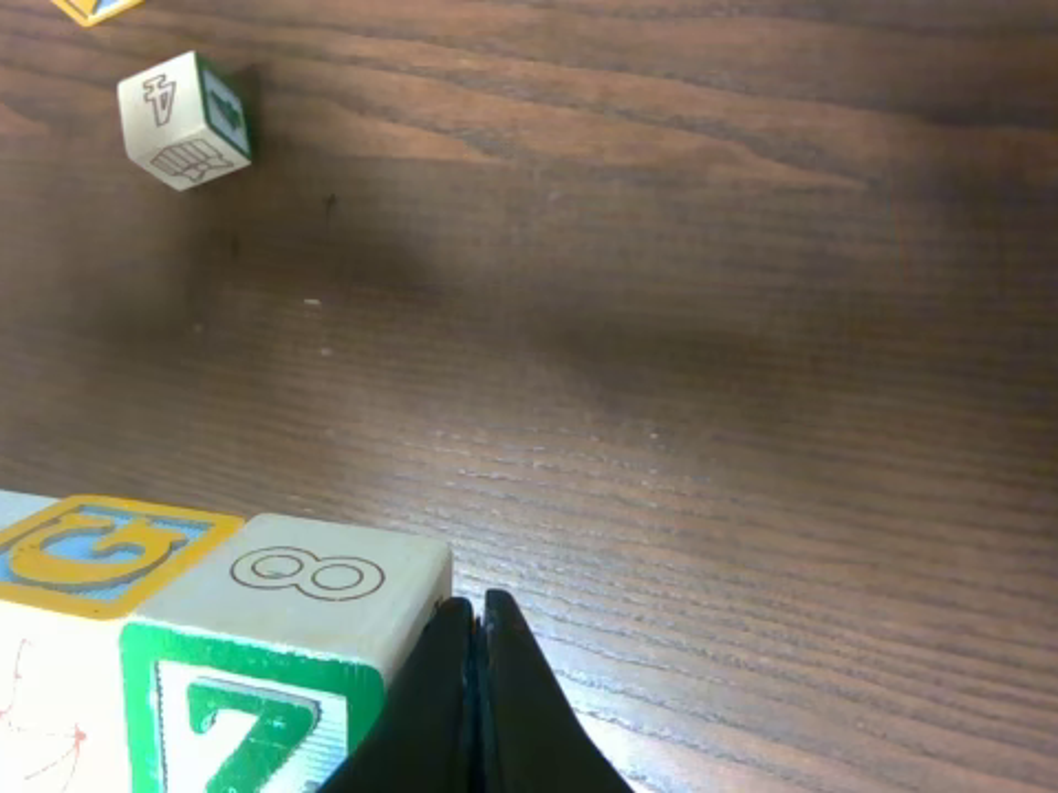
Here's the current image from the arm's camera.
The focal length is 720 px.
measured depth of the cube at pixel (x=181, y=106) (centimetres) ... 22
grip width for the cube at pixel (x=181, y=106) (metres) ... 0.04
